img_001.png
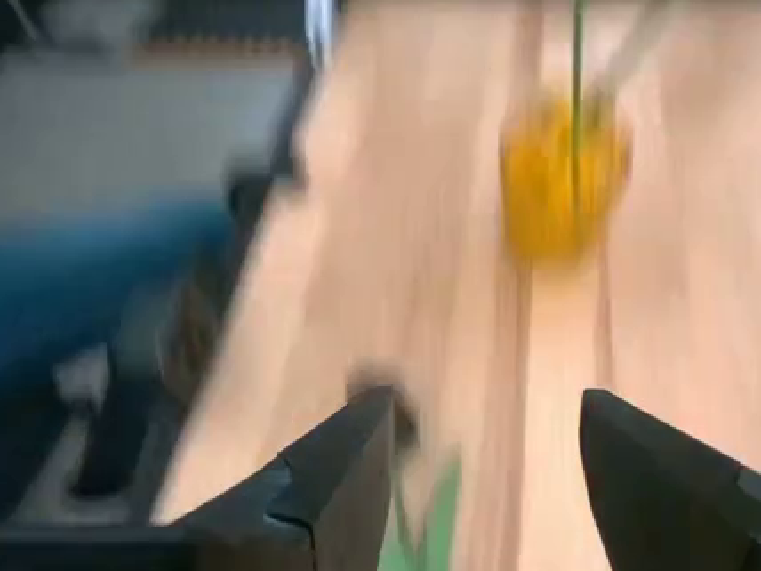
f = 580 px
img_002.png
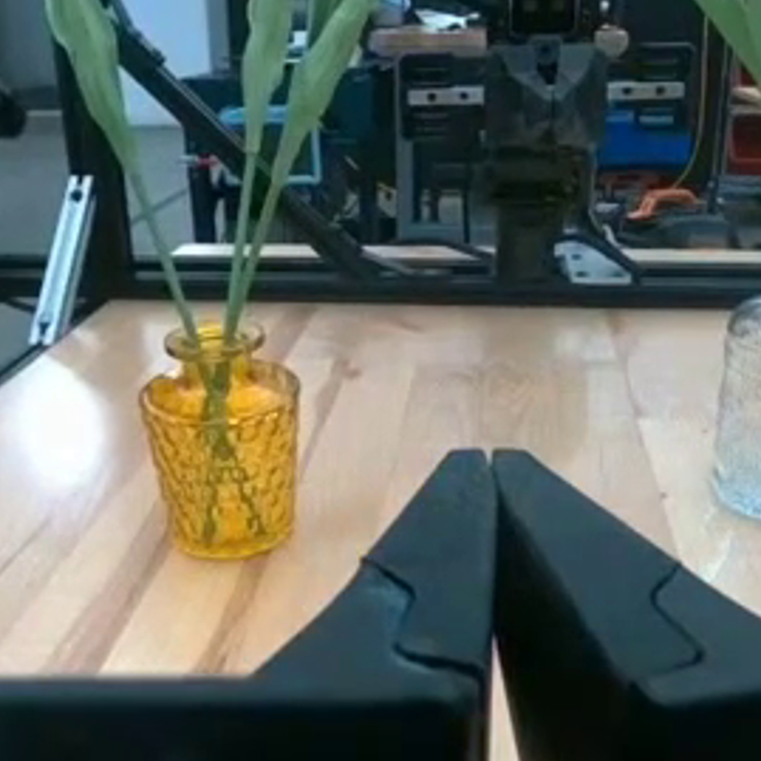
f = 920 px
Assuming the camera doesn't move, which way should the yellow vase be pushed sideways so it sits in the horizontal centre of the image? Right.
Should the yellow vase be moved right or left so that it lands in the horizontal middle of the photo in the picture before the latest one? Left.
